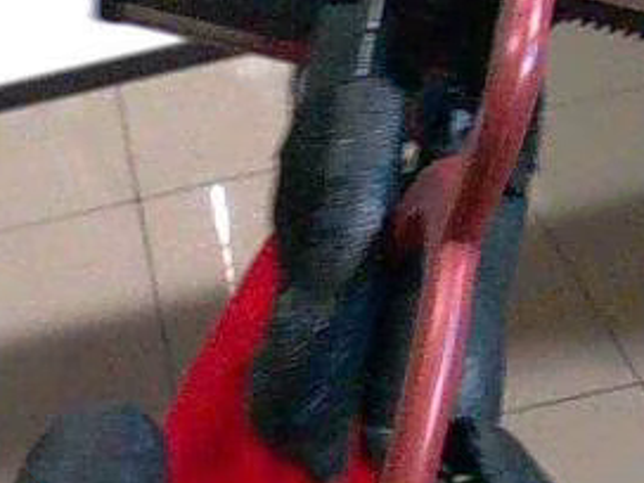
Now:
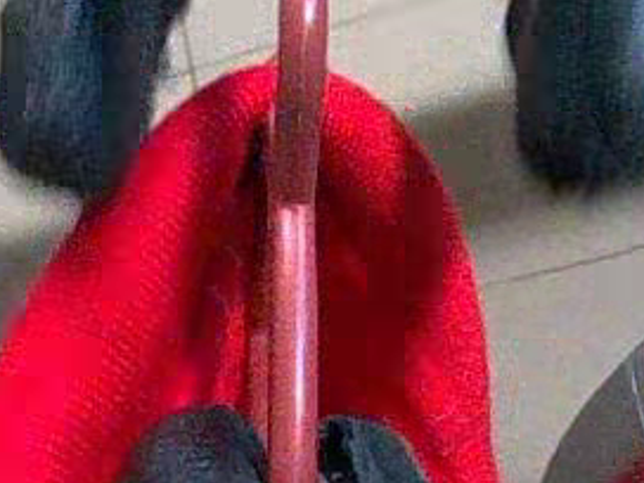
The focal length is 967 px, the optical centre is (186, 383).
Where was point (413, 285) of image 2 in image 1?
moved
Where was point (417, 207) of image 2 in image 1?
moved
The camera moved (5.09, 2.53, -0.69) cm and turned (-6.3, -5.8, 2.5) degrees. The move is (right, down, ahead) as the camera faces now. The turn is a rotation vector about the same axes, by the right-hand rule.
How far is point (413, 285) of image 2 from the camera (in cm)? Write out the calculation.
In image 1: it moved, so can't triangulate
Estimated depth ~ 14.2 cm
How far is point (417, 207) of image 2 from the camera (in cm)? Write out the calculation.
In image 1: it moved, so can't triangulate
Estimated depth ~ 14.0 cm
